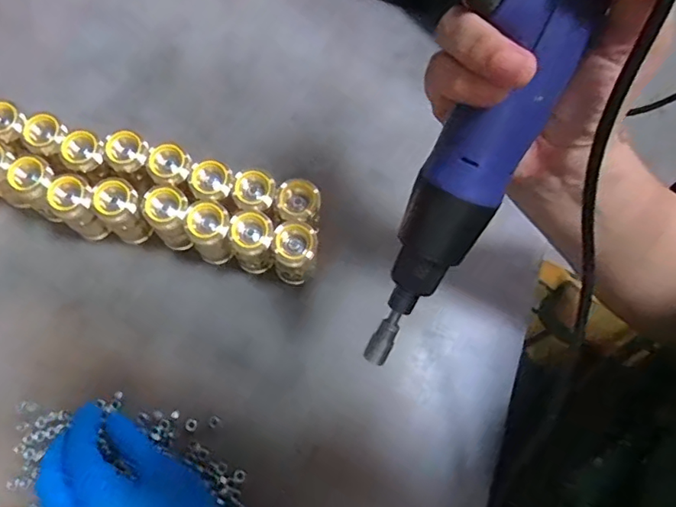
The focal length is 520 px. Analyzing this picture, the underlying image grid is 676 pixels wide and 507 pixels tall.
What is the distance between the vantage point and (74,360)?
0.384 meters

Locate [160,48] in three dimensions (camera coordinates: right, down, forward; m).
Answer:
(-0.161, -0.185, 0.461)

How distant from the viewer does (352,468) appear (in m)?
0.384

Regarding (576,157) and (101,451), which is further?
(101,451)

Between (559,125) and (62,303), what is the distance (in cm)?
36.5

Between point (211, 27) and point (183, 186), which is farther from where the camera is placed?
point (211, 27)

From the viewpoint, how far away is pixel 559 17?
0.657 ft

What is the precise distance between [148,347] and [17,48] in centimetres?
29.7

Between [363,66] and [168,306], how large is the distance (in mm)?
265

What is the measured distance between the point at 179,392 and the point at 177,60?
0.944 feet

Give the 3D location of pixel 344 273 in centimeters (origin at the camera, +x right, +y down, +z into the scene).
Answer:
(0.4, 1.6, 41.6)

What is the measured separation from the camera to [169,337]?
1.293 feet

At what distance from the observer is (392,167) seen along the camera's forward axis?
435 millimetres

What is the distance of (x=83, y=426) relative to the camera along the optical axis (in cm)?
32.7

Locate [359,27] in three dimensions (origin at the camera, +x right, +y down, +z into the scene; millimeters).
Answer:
(19, -202, 470)

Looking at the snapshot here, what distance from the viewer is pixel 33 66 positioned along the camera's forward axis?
0.444m

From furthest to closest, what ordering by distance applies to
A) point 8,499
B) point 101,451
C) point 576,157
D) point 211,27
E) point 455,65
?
1. point 211,27
2. point 8,499
3. point 101,451
4. point 576,157
5. point 455,65

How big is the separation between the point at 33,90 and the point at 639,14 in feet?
1.463

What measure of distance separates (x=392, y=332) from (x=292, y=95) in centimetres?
26.0

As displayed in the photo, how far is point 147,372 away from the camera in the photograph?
0.383 m

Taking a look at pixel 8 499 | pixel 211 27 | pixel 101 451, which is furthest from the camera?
pixel 211 27

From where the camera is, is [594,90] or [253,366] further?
[253,366]

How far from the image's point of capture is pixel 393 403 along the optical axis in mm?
397
